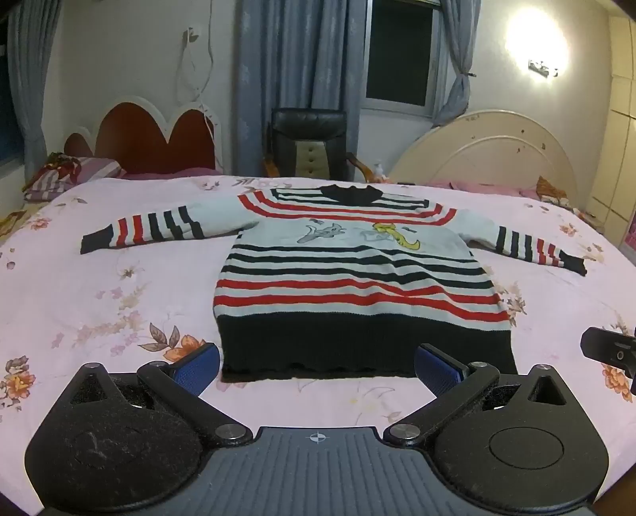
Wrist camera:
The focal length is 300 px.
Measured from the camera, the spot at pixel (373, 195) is 0.71 metres away.
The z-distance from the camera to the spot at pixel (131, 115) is 1.53 metres.
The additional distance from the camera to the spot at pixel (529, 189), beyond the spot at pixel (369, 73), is 0.32 metres.
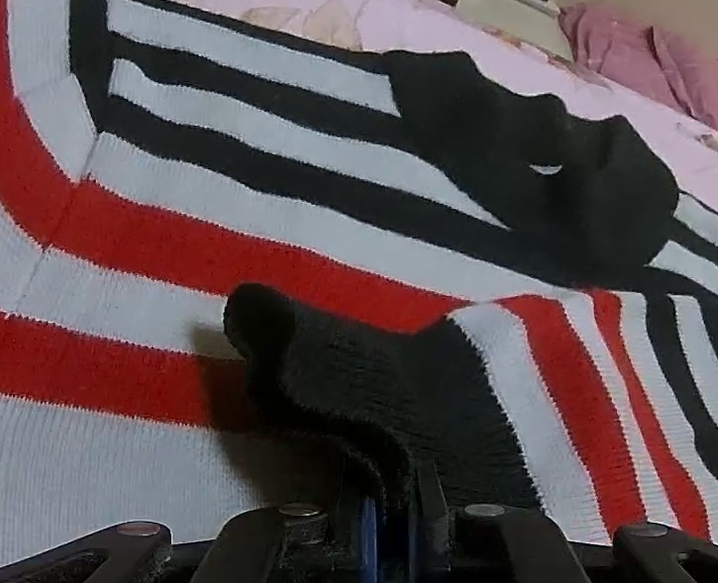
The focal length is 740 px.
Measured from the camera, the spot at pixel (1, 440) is 0.13 metres away.
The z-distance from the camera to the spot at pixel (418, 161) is 0.26 metres.
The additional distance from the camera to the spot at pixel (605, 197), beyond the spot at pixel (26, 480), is 0.17 metres.
